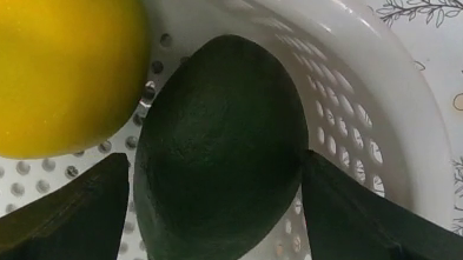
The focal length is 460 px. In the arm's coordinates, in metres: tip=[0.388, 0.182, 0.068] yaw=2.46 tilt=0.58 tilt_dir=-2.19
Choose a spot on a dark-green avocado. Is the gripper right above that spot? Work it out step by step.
Dark-green avocado: at (222, 146)
Going straight down, the gripper lands at: (214, 163)
Gap right in the image ≈ 0.003 m
Gap up in the image ≈ 0.011 m
Image right, in the arm's axes = (cos(yaw), sin(yaw)) = (cos(2.46), sin(2.46)) = (-0.777, 0.630)
Image up, in the arm's axes = (-sin(yaw), cos(yaw)) = (-0.630, -0.777)
Move = gap right × image right + gap up × image up = 0.003 × (-0.777, 0.630) + 0.011 × (-0.630, -0.777) = (-0.009, -0.007) m
New position = tip + move = (0.388, 0.182) + (-0.009, -0.007) = (0.379, 0.175) m
Distance to move = √((-0.009)² + (-0.007)²) = 0.011 m
Lined up (within 0.02 m)? 0.011 < 0.02, so yes
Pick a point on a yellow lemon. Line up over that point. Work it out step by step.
Yellow lemon: at (33, 33)
Going straight down, the gripper lands at: (214, 163)
Gap right in the image ≈ -0.052 m
Gap up in the image ≈ 0.043 m
Image right, in the arm's axes = (cos(yaw), sin(yaw)) = (cos(2.46), sin(2.46)) = (-0.777, 0.630)
Image up, in the arm's axes = (-sin(yaw), cos(yaw)) = (-0.630, -0.777)
Move = gap right × image right + gap up × image up = -0.052 × (-0.777, 0.630) + 0.043 × (-0.630, -0.777) = (0.013, -0.066) m
New position = tip + move = (0.388, 0.182) + (0.013, -0.066) = (0.401, 0.116) m
Distance to move = √(0.013² + (-0.066)²) = 0.067 m
Lined up before moving (within 0.02 m)? 0.067 ≥ 0.02, so no
